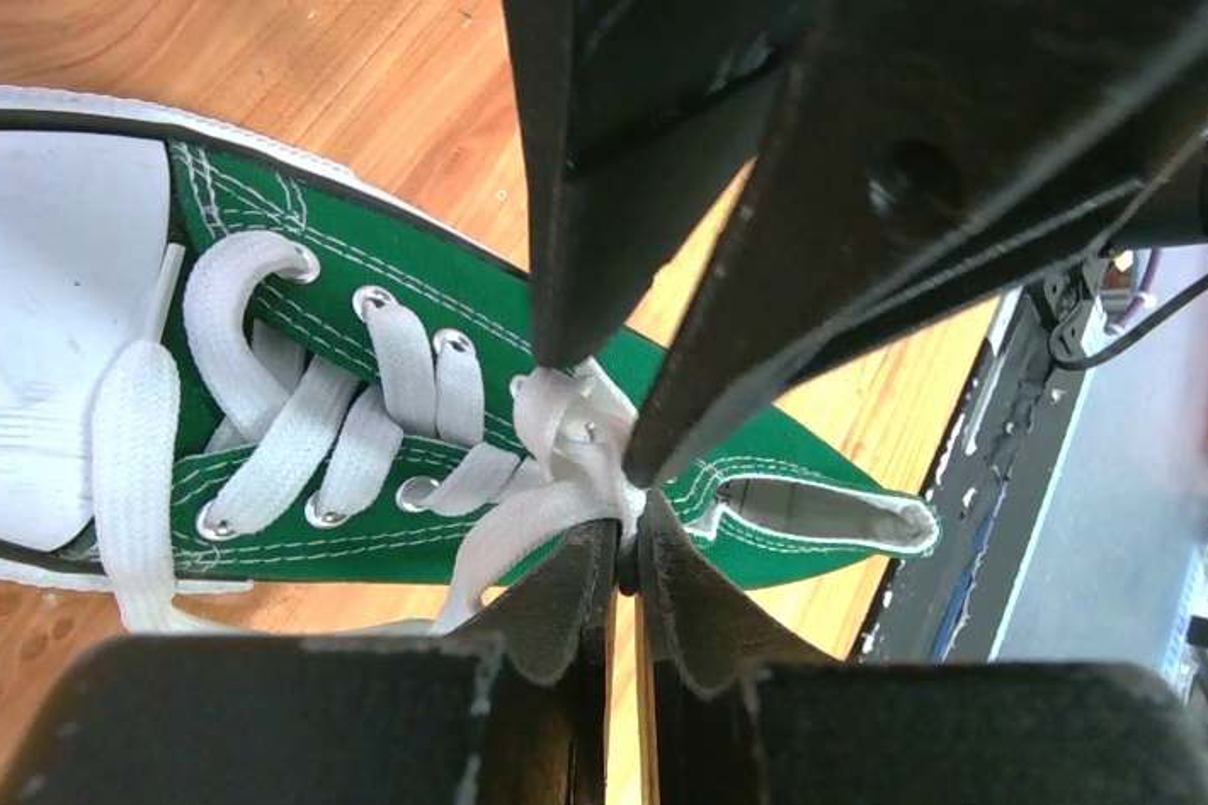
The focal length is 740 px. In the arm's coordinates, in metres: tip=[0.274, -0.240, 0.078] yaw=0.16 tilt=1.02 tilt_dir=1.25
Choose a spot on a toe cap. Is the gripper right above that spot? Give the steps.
Toe cap: at (2, 307)
Where the gripper would land: (471, 468)
Error right in the image ~ -0.098 m
Error up in the image ~ 0.034 m
Image right, in the arm's axes = (cos(yaw), sin(yaw)) = (cos(0.16), sin(0.16)) = (0.987, 0.159)
Image up, in the arm's axes = (-sin(yaw), cos(yaw)) = (-0.159, 0.987)
Move = error right * image right + error up * image up = -0.098 * (0.987, 0.159) + 0.034 * (-0.159, 0.987) = (-0.102, 0.018) m
New position = tip + move = (0.274, -0.240) + (-0.102, 0.018) = (0.172, -0.222) m
Distance to move = sqrt((-0.102)**2 + 0.018**2) = 0.104 m
Lined up (within 0.02 m)? 0.104 >= 0.02, so no
